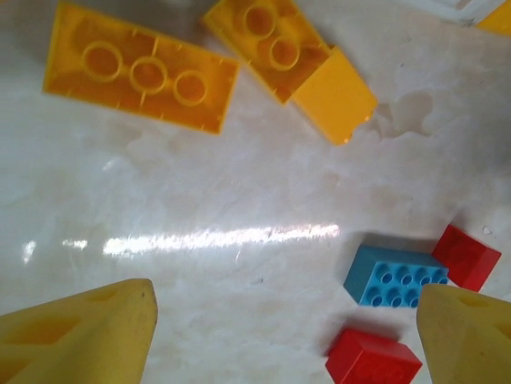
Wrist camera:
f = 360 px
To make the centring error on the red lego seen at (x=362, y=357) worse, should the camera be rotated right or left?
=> Left.
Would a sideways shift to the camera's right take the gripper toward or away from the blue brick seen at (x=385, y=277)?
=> Toward.
